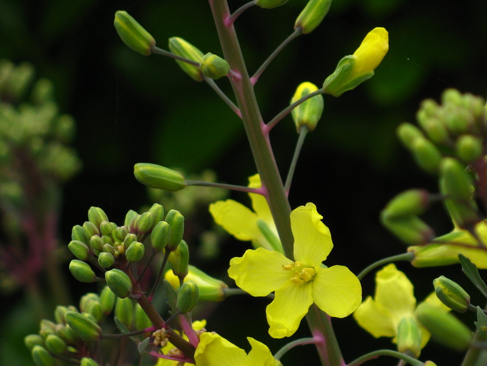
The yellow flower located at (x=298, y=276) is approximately 2.3 centimetres in width.
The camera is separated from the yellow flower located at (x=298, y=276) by 20.4 centimetres.
